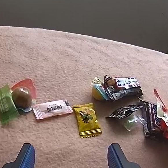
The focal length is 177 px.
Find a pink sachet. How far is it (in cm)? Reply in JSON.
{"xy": [52, 108], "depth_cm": 21.5}
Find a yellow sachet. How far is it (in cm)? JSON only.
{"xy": [87, 120], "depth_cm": 21.4}
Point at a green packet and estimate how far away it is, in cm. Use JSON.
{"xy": [6, 104], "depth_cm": 19.5}
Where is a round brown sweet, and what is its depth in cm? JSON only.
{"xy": [21, 95], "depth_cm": 20.2}
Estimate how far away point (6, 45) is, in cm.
27.4
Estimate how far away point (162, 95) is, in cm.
29.9
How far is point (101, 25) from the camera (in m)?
0.786
